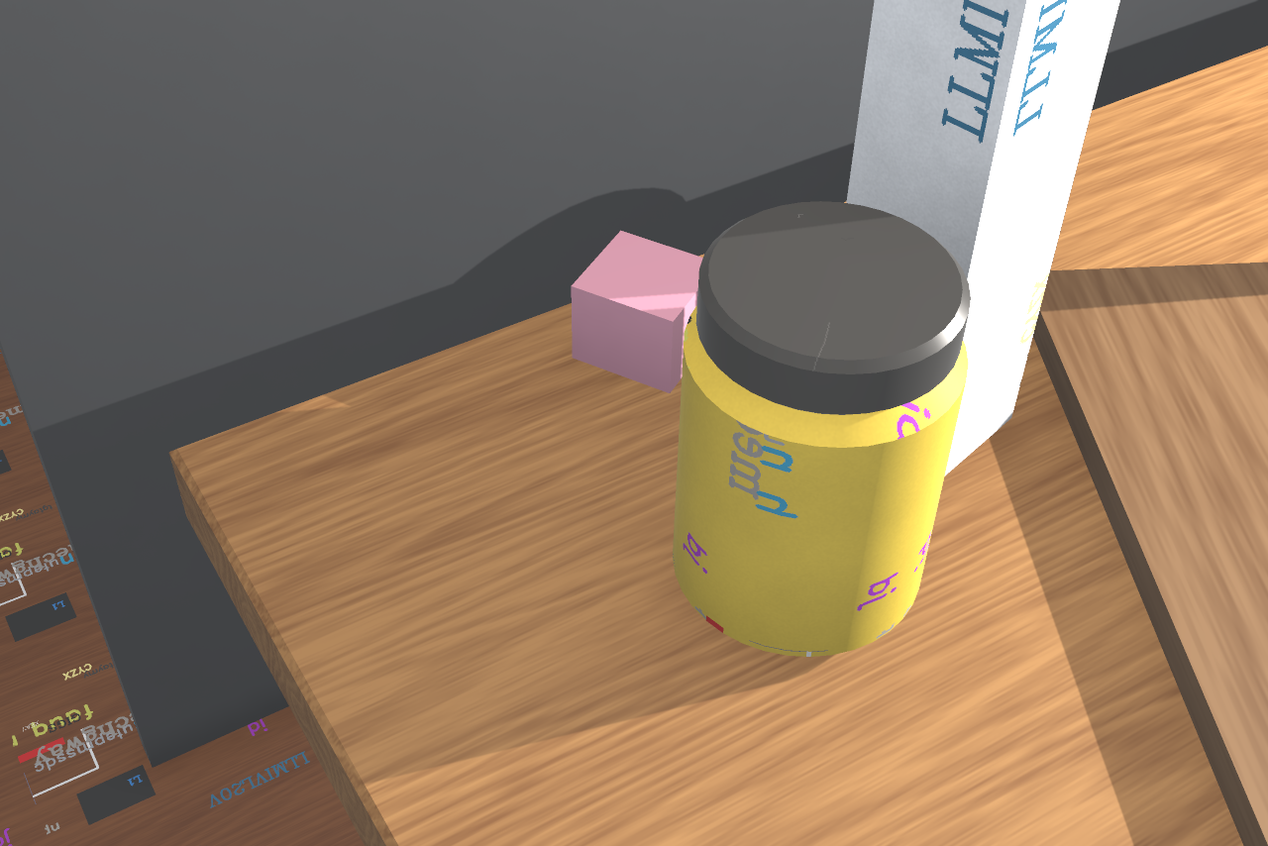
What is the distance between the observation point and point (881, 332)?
310 millimetres

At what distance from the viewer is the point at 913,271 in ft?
1.06

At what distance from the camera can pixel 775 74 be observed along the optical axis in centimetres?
96.1

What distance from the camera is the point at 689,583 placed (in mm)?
370

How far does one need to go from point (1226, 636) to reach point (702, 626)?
12.4 cm

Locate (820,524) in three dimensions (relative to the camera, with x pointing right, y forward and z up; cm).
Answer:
(4.0, 33.1, -2.2)

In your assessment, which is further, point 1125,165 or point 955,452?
point 1125,165

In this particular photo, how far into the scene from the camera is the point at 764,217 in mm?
337

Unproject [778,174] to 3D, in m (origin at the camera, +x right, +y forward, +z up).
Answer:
(0.096, 1.020, 0.165)

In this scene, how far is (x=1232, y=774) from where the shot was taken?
33.9 cm

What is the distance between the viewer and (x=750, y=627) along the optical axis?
360 millimetres

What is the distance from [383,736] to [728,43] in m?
0.66

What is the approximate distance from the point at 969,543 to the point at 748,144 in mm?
626

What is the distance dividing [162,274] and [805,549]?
564 mm

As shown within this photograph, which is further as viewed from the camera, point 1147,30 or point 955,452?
point 1147,30

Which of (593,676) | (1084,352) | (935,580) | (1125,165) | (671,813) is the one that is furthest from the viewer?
(1125,165)

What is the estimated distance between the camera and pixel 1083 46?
33.9 cm
